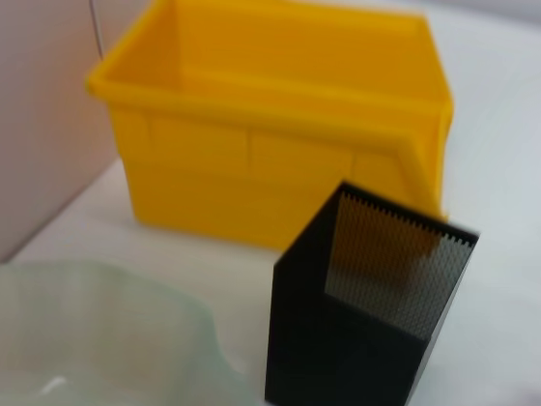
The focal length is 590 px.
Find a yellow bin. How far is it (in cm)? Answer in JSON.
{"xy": [249, 104], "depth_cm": 33.4}
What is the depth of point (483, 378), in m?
0.356
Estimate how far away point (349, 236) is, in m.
0.321
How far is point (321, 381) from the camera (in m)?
0.294
